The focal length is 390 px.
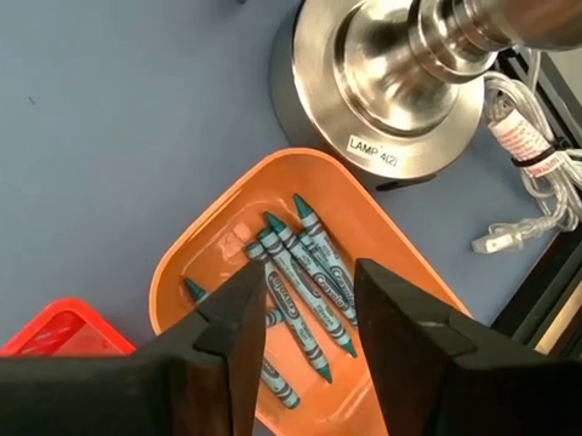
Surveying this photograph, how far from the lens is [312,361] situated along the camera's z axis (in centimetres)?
22.0

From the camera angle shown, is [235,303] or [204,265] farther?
[204,265]

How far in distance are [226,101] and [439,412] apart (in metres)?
0.191

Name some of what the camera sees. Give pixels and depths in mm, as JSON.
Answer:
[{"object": "white-shaded lamp", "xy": [397, 73], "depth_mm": 191}]

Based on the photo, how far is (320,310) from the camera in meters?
0.219

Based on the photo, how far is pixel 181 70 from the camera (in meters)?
0.211

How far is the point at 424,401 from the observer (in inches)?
2.72

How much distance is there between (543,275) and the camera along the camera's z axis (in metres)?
0.282

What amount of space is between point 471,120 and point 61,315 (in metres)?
0.230

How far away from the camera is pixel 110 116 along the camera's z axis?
196mm

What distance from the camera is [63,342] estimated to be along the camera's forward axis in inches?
6.86

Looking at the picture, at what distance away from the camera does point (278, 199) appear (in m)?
0.219

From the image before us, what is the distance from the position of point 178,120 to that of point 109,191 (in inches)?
2.04

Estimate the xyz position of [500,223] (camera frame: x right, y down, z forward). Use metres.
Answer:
(0.145, 0.004, 0.280)

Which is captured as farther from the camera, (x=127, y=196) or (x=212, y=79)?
(x=212, y=79)

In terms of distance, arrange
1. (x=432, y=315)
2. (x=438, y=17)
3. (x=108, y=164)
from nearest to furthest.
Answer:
1. (x=432, y=315)
2. (x=438, y=17)
3. (x=108, y=164)

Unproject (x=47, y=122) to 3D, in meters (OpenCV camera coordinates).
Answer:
(-0.118, -0.046, 0.186)
